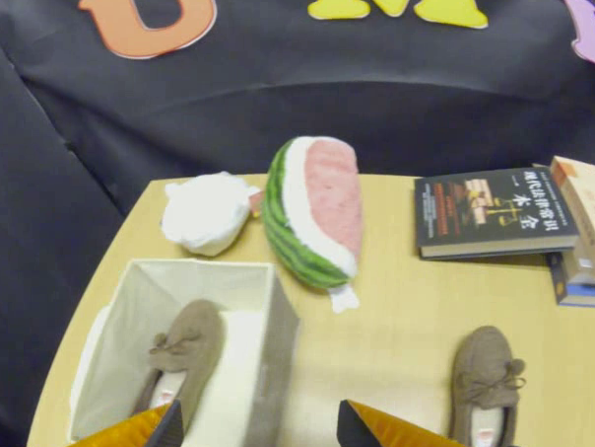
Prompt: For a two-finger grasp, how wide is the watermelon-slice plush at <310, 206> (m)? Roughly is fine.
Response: 0.13 m

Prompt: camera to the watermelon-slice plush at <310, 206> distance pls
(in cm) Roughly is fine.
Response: 41 cm

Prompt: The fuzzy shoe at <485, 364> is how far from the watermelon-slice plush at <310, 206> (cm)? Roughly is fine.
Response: 32 cm

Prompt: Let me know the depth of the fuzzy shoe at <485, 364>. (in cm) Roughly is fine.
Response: 28 cm

